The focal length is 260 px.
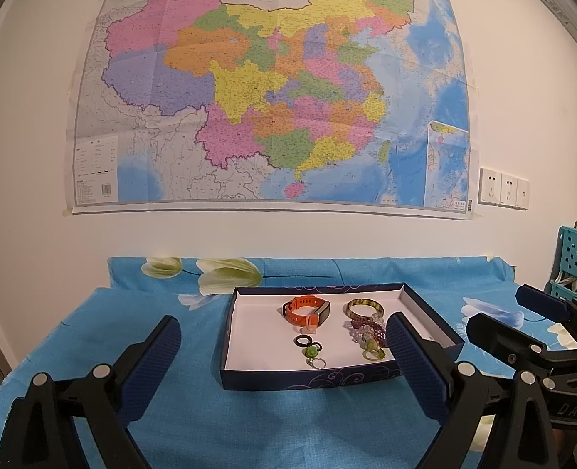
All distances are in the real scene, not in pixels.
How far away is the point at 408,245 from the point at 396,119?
0.860ft

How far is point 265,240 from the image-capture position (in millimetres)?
481

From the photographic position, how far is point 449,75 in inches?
16.43

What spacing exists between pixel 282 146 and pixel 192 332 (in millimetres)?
338

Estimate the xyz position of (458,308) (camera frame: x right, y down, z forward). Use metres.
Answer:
(0.310, 0.131, 0.376)

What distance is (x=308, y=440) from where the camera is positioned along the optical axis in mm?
170

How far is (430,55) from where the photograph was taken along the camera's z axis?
0.402 meters

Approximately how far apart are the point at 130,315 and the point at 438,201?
628mm

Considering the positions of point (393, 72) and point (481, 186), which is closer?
point (393, 72)

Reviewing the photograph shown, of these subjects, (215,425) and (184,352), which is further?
(184,352)

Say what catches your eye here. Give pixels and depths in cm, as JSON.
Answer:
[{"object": "blue floral cloth", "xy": [180, 416], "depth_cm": 18.0}]

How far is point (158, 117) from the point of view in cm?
40.6

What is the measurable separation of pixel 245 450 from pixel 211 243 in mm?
375

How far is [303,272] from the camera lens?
0.476 m

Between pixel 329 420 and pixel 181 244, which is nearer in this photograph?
pixel 329 420

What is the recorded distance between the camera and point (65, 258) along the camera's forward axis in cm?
45.2

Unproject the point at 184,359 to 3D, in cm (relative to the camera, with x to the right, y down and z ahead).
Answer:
(-12.3, 14.8, 26.0)

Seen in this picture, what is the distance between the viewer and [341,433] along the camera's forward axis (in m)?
0.176
